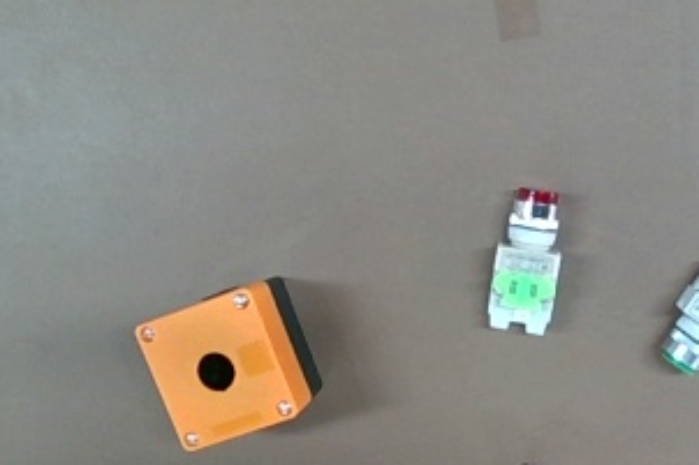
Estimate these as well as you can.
[INFO] width across the orange box: 8.7 centimeters
[INFO] the orange box distance from viewpoint: 49.5 centimeters
